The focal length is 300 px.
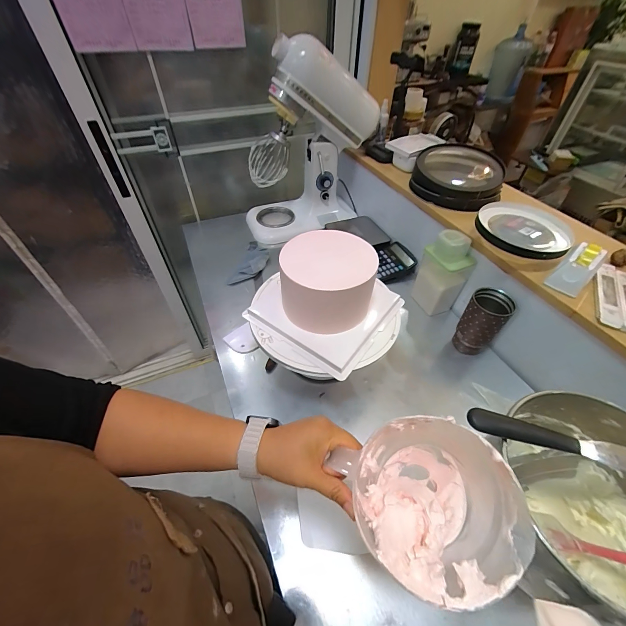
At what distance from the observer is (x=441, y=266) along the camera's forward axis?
688 mm

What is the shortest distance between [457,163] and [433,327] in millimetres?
474

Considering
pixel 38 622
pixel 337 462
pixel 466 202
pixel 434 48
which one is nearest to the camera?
pixel 38 622

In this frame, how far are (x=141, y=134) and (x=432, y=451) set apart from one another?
1162 mm

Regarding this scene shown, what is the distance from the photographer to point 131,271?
1368mm

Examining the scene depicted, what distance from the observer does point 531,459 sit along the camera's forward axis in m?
0.494

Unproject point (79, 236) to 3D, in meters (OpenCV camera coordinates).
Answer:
(-1.030, -0.336, 1.302)

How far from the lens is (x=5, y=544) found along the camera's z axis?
143 millimetres

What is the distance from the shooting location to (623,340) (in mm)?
475

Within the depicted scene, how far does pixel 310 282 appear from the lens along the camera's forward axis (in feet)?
1.474

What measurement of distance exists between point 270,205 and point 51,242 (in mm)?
1021

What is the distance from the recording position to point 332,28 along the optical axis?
0.790 m

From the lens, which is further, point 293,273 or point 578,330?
point 578,330

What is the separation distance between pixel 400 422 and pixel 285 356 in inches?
10.09

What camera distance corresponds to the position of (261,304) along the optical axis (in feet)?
1.935

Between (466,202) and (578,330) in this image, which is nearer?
(578,330)

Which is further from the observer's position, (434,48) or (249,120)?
(434,48)

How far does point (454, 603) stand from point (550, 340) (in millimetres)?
532

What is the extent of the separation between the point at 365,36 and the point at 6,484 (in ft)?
3.627

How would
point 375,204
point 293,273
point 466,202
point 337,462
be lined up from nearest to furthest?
point 337,462 → point 293,273 → point 466,202 → point 375,204

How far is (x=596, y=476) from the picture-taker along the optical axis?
444 millimetres

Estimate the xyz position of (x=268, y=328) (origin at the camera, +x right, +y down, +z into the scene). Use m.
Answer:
(-0.083, 0.028, 0.545)

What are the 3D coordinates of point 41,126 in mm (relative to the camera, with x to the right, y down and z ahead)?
(-1008, -690, 1096)
